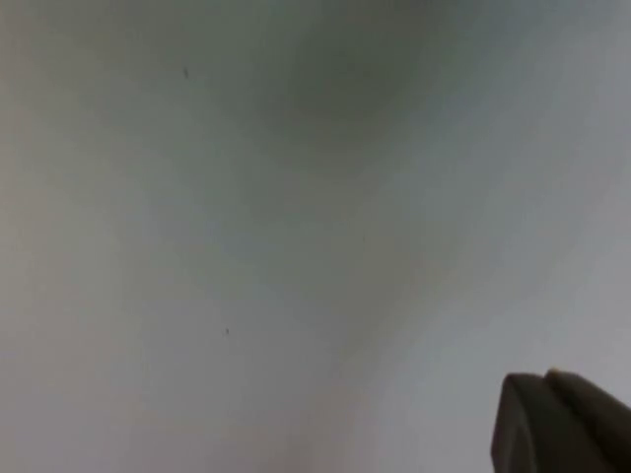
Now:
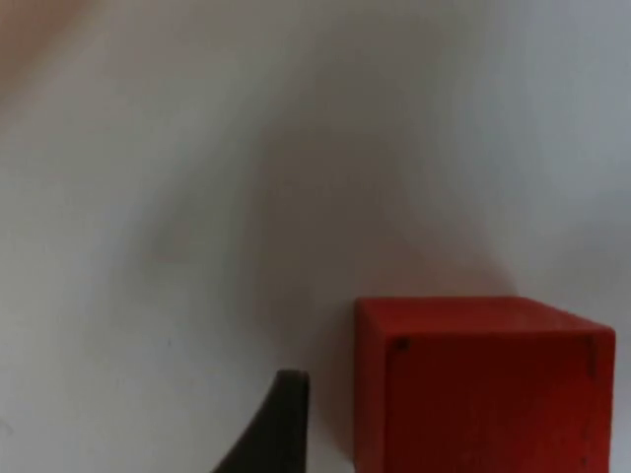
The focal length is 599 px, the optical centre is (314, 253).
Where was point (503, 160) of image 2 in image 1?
out of view
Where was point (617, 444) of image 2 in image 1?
out of view
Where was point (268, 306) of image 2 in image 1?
out of view
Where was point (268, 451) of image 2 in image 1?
on the gripper
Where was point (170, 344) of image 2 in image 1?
out of view
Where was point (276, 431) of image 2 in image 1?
on the gripper
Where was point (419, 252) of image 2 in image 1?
out of view
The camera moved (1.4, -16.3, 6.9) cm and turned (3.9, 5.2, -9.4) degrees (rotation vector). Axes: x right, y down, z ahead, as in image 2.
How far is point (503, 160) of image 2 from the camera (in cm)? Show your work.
In image 1: out of view, so can't triangulate
Estimated depth ≈ 17.2 cm
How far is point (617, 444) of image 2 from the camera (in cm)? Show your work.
In image 1: out of view, so can't triangulate
Estimated depth ≈ 17.8 cm
